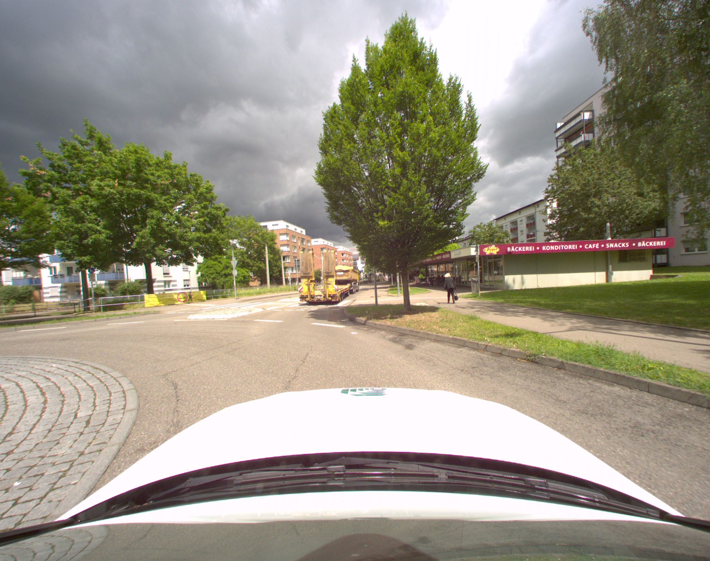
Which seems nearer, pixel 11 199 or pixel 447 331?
pixel 447 331

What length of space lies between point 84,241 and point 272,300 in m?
12.7

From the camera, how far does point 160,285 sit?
129 ft

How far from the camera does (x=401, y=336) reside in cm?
762

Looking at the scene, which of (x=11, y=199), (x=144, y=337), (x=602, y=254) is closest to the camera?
(x=144, y=337)

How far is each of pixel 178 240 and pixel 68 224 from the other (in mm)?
5899

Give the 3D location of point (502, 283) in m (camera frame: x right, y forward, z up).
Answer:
(11.29, 21.14, -0.23)

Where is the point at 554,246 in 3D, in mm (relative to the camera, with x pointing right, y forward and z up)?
(14220, 19626, 2352)

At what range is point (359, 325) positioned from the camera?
983 centimetres

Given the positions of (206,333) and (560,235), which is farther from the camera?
(560,235)

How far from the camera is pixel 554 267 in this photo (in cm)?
2044

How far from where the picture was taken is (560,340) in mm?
5436

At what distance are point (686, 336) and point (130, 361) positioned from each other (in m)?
11.4

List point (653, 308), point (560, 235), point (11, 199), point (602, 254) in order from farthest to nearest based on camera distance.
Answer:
1. point (560, 235)
2. point (602, 254)
3. point (11, 199)
4. point (653, 308)

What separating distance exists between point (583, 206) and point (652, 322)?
27.8 metres

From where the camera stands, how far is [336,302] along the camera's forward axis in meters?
19.9

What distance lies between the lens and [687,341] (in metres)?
4.87

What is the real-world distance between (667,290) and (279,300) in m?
23.9

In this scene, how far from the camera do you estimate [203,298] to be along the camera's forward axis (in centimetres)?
2456

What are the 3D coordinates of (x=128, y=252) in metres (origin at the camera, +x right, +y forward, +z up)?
(-20.18, 25.18, 2.42)

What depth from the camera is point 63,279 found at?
36724mm

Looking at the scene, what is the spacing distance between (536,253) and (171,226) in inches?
1097
